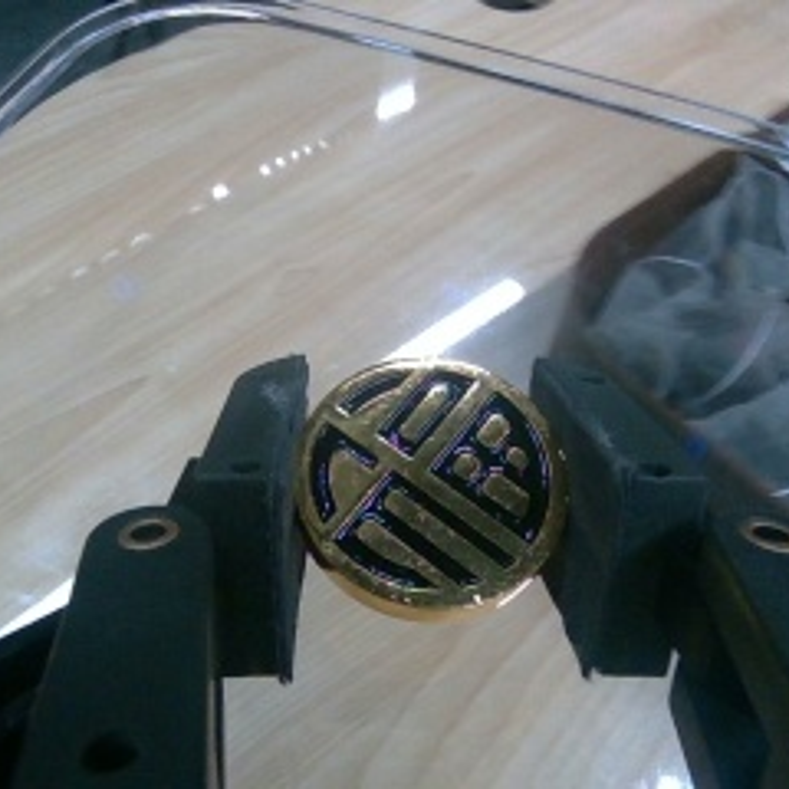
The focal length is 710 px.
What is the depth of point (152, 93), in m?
0.37
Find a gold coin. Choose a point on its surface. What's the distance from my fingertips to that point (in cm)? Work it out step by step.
Where the fingertips would meet: pixel (416, 436), depth ≈ 11.2 cm
Gold coin: pixel (432, 484), depth ≈ 9.2 cm
Ahead = object depth − fingertip depth = 9.2 − 11.2 = -2.0 cm
Right of the fingertips ≈ 0.0 cm
Down from the fingertips ≈ 0.5 cm
Total distance = √(ahead² + right² + down²) = √((-2.0)² + 0.0² + 0.5²) = 2.1 cm
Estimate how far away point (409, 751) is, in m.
0.20
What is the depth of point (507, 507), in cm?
8.9
